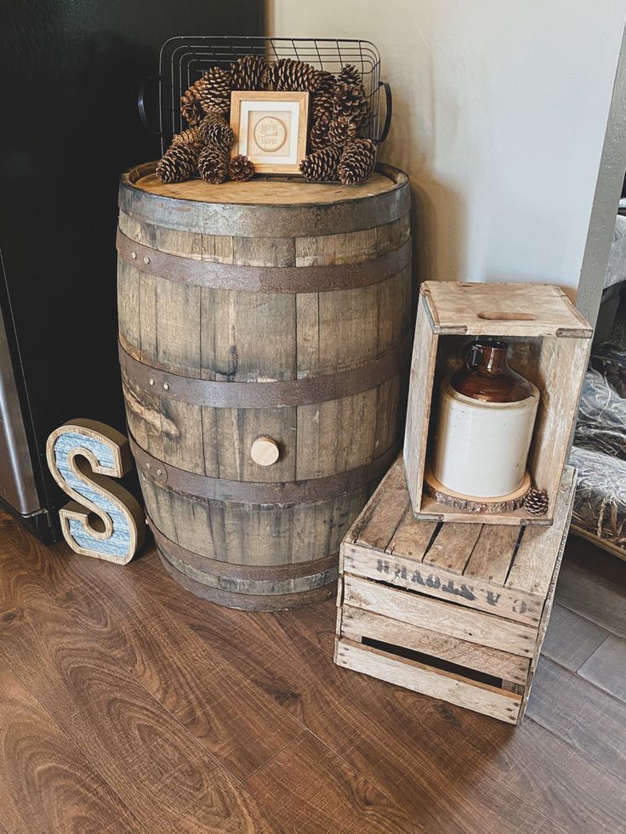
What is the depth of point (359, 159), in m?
1.41
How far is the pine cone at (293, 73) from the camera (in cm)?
146.9
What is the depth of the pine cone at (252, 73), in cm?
148.5
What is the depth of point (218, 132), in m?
1.46
